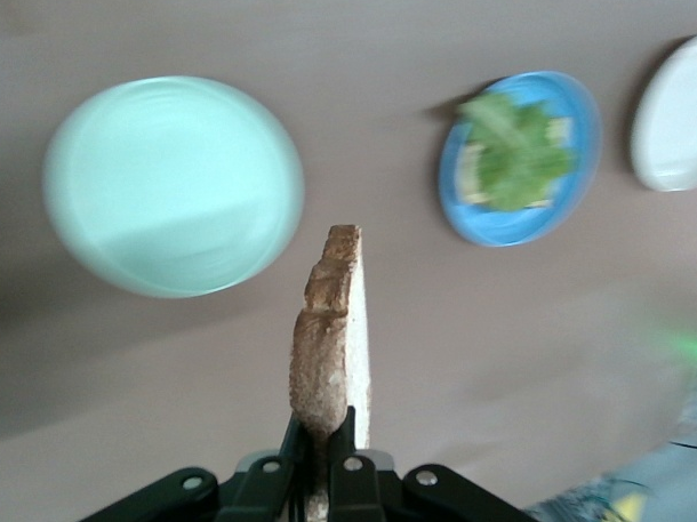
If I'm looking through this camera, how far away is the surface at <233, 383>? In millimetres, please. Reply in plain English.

From the lens, the surface at <233, 383> is about 526 mm away.

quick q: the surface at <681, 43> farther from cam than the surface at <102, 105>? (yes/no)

Yes

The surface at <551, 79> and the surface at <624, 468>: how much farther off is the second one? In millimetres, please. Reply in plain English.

The front-to-back separation from the surface at <551, 79> back to the surface at <624, 468> is 472 mm.

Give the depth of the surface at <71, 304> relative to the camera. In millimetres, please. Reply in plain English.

The z-distance from the camera to the surface at <71, 304> is 426 mm.

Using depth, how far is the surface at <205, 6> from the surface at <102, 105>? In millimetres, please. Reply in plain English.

The direct distance between the surface at <205, 6> and the surface at <102, 105> works out to 118 mm.

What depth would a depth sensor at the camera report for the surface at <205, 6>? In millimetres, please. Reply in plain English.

The camera's distance to the surface at <205, 6> comes out to 367 mm.

